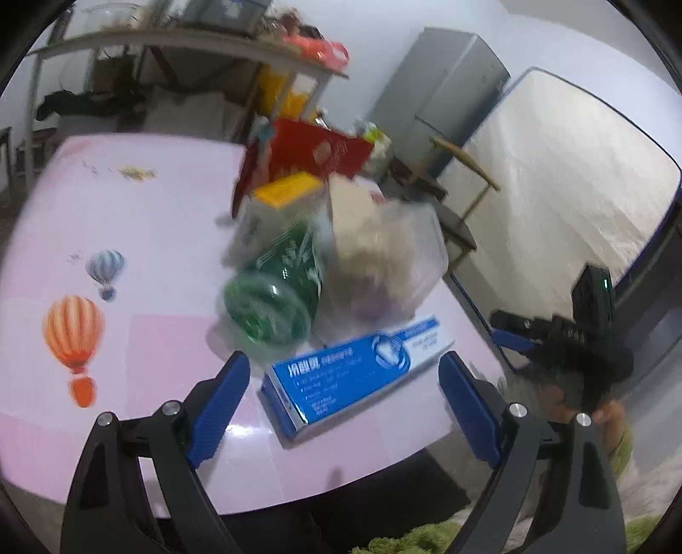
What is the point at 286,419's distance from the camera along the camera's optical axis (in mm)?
155

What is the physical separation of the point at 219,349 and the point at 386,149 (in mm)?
1844

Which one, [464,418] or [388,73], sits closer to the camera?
[464,418]

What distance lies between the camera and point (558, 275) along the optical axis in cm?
111.6

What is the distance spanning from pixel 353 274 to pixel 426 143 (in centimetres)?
190.4

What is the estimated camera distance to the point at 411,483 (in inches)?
7.77

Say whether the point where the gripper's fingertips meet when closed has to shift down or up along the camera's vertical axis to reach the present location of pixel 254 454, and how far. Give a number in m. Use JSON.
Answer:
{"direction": "down", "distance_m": 0.080}

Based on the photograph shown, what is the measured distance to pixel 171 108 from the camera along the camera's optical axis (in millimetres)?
787

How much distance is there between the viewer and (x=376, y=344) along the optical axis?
8.66 inches

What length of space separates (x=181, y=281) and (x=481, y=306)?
1.677 metres

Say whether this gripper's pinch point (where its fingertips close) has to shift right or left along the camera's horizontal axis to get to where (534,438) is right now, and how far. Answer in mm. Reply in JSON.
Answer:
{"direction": "right", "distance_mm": 58}

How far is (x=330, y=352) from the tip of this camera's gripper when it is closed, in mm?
66

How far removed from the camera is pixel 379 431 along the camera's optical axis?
202 millimetres

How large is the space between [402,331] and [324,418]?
127 millimetres

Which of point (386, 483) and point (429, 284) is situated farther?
point (429, 284)

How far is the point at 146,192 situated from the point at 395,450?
0.413 m

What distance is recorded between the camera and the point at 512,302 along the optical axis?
4.395ft

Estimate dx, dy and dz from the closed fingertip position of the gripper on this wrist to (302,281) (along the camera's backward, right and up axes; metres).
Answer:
(-0.064, -0.028, 0.039)

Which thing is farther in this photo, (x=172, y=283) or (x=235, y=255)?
(x=235, y=255)

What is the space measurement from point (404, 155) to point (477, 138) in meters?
0.600

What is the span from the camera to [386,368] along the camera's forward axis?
20.6 centimetres

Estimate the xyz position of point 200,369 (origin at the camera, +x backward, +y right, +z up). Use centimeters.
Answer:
(-16.9, -10.4, -6.1)

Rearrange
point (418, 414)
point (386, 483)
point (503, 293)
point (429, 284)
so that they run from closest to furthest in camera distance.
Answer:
point (386, 483), point (418, 414), point (429, 284), point (503, 293)

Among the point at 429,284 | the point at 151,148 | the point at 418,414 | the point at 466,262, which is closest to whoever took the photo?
the point at 418,414

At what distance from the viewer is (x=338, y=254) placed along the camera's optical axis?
213mm

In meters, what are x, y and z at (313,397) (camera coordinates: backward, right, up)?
(-0.160, -0.017, -0.072)

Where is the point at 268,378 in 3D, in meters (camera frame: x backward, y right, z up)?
(-0.167, -0.049, -0.062)
